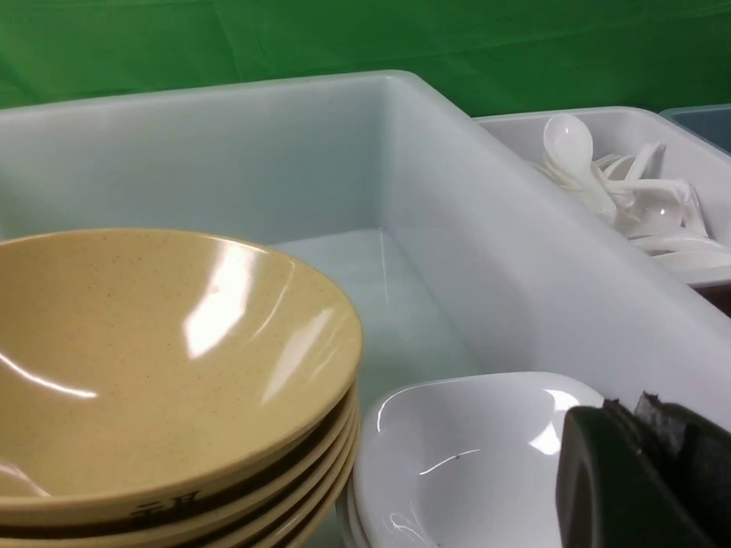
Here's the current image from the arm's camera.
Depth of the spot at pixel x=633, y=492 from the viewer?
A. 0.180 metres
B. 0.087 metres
B.
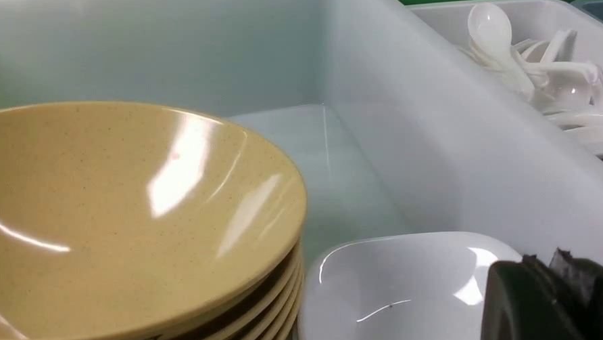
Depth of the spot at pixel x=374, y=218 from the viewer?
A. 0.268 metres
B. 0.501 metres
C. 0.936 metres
B.
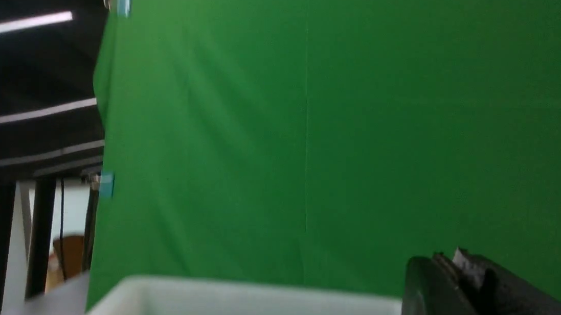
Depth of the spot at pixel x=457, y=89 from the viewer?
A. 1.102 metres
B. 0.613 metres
B.
